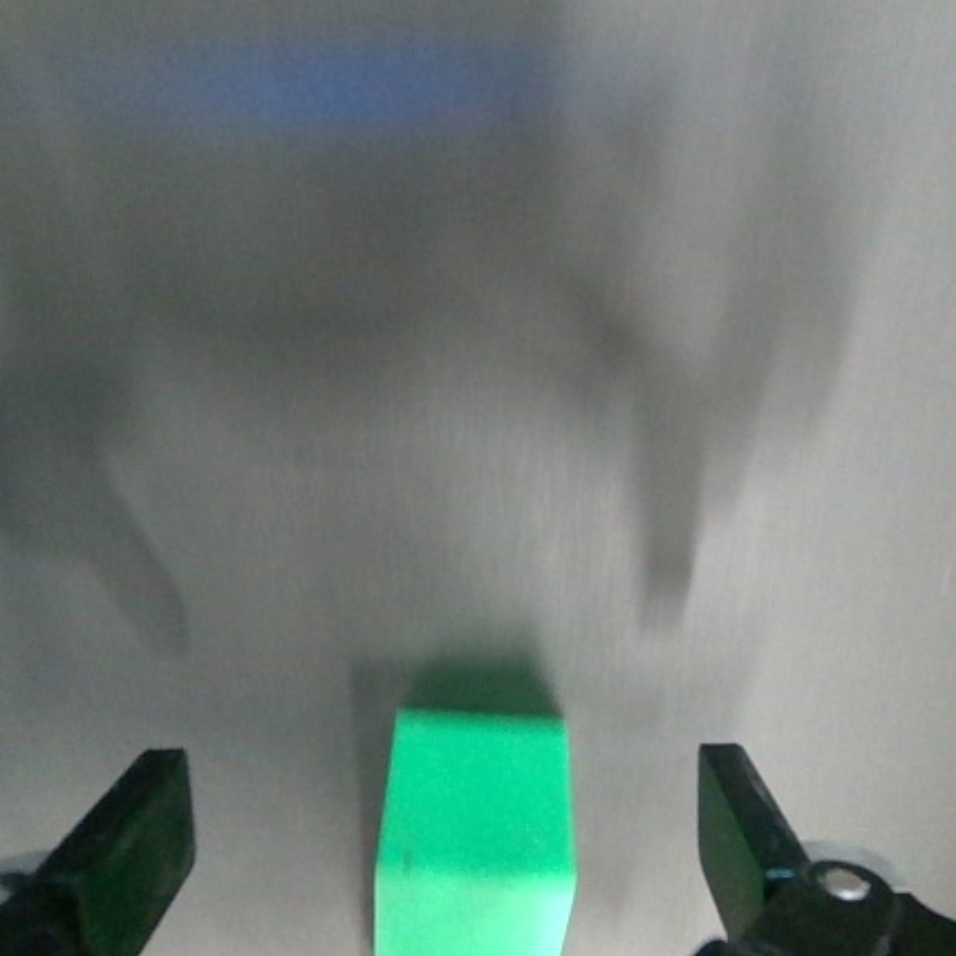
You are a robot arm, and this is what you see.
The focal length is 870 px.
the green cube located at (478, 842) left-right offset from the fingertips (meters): right by 0.006
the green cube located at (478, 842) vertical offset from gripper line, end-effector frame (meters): down by 0.003
